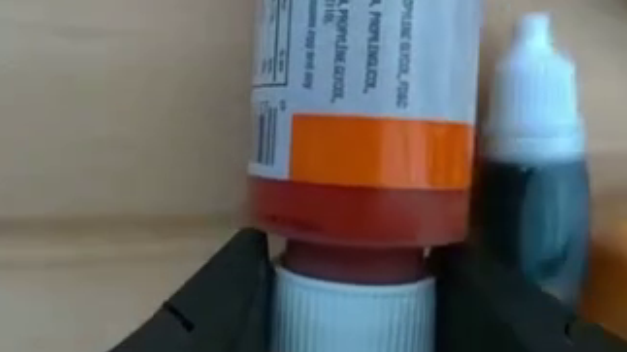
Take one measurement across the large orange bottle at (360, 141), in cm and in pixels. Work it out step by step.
Physical size: about 3.0 cm
Edge pixels: (253, 137), (474, 146)
Apparent size = sqrt((474 - 253)^2 + (146 - 137)^2) = 221 px
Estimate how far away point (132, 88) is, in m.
0.112
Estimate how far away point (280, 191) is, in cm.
8.4
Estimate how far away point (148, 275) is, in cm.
11.4
